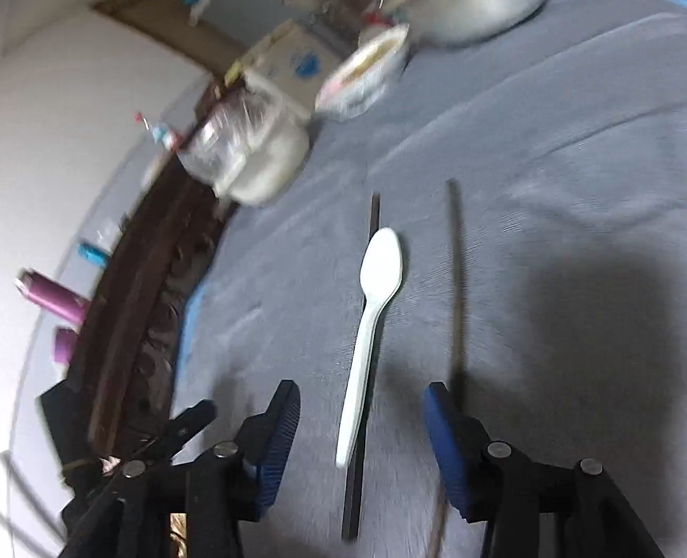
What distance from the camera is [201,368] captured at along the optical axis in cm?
39.1

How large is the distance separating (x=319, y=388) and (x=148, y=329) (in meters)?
0.454

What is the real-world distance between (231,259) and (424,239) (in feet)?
1.248

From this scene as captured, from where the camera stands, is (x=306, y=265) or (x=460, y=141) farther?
(x=306, y=265)

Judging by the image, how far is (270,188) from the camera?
0.455 meters

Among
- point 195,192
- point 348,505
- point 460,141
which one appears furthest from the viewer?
point 195,192

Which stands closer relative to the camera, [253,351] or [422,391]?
[422,391]

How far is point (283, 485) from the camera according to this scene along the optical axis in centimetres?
18.3

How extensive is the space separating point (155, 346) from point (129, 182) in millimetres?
1424

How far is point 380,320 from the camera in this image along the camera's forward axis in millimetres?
192

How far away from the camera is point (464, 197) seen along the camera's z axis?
18.7 centimetres

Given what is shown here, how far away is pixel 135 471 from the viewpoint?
2.47 inches

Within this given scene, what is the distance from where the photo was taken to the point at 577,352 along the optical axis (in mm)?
101

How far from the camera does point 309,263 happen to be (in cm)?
29.4

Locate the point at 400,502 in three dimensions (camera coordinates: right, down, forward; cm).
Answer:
(2.6, 10.5, 12.4)

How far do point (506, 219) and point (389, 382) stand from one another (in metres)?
0.109

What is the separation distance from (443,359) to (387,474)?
0.065 metres

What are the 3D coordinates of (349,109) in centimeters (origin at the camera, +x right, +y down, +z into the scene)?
(0.6, -23.2, 39.8)

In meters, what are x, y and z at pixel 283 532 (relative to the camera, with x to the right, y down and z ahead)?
(-0.043, 0.166, 0.162)

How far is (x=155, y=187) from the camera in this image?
0.564 metres

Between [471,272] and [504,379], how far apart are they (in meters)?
0.060

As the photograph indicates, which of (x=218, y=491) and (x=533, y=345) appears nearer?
(x=218, y=491)

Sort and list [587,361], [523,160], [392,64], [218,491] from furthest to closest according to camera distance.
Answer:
[392,64] → [523,160] → [587,361] → [218,491]
